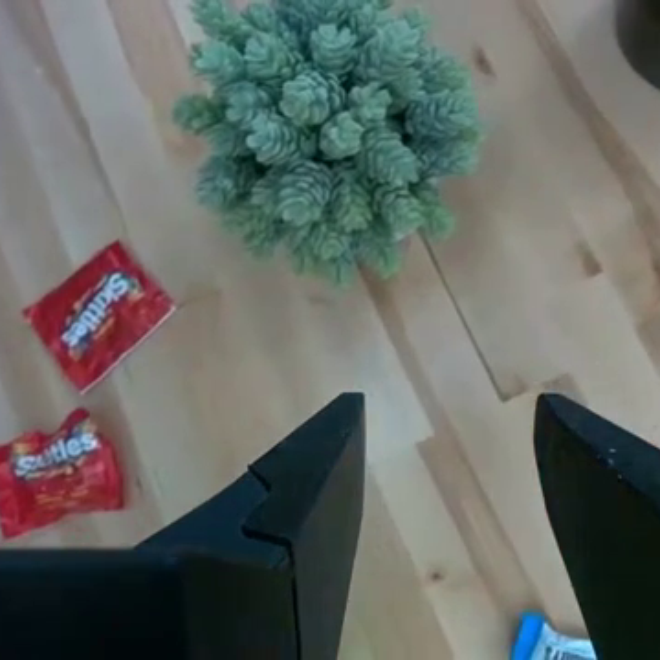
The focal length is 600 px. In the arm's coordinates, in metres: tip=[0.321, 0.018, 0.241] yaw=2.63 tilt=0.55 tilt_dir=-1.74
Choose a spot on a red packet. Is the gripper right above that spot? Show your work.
Red packet: at (92, 319)
Where the gripper would land: (514, 421)
Gap right in the picture ≈ -0.269 m
Gap up in the picture ≈ 0.065 m
Picture right, in the arm's axes = (cos(yaw), sin(yaw)) = (cos(2.63), sin(2.63)) = (-0.872, 0.490)
Picture up, in the arm's axes = (-sin(yaw), cos(yaw)) = (-0.490, -0.872)
Move = gap right × picture right + gap up × picture up = -0.269 × (-0.872, 0.490) + 0.065 × (-0.490, -0.872) = (0.203, -0.188) m
Goal = tip + move = (0.321, 0.018) + (0.203, -0.188) = (0.524, -0.170) m
Distance to move = √(0.203² + (-0.188)²) = 0.277 m
Lined up (within 0.02 m)? 0.277 ≥ 0.02, so no
